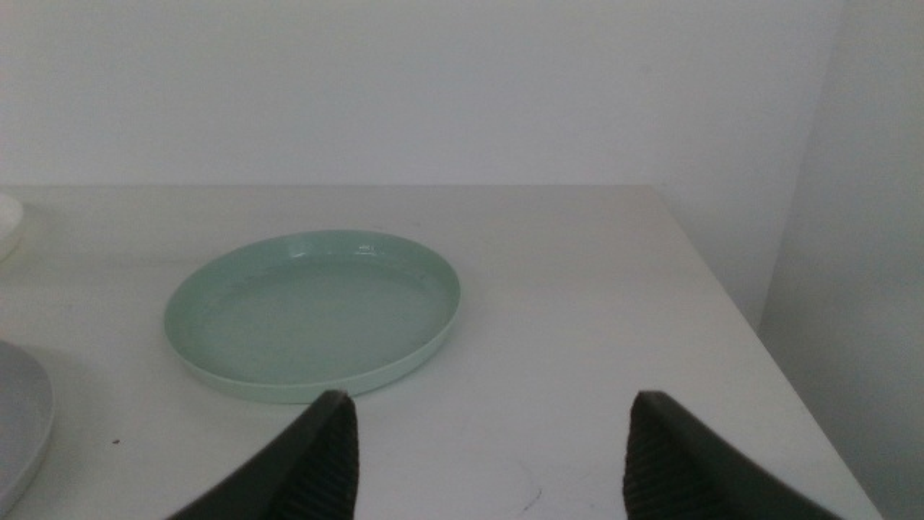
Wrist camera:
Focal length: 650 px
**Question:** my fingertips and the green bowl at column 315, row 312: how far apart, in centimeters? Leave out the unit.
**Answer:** 34.5

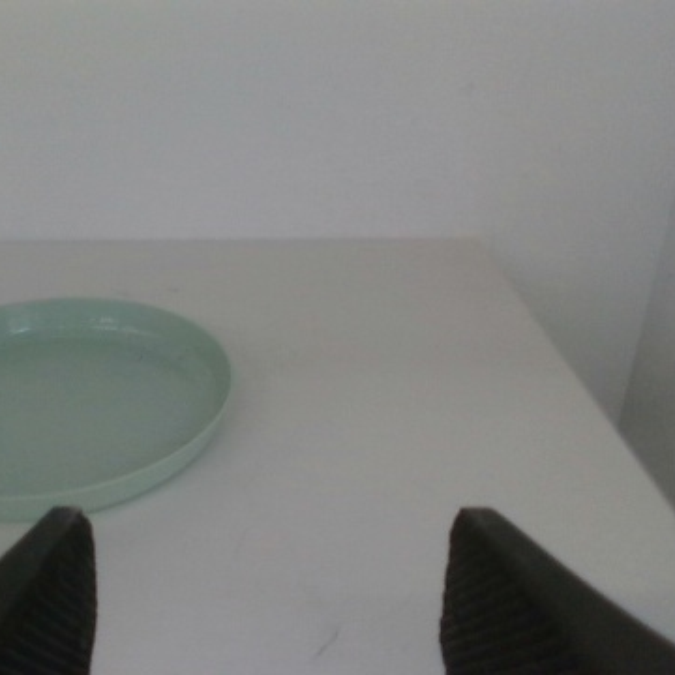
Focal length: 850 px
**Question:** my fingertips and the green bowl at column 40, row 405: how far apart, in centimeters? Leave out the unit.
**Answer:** 34.5

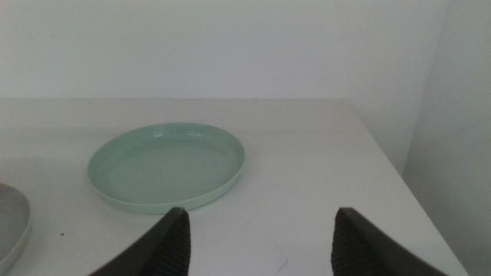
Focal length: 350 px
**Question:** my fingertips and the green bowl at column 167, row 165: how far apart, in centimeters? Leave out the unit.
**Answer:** 34.6

